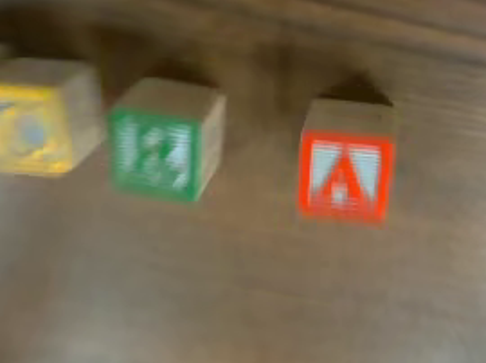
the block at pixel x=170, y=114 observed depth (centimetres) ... 18.4
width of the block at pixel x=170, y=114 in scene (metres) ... 0.037
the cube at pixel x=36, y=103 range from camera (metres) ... 0.181
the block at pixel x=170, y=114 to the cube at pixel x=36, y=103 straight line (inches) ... 1.6
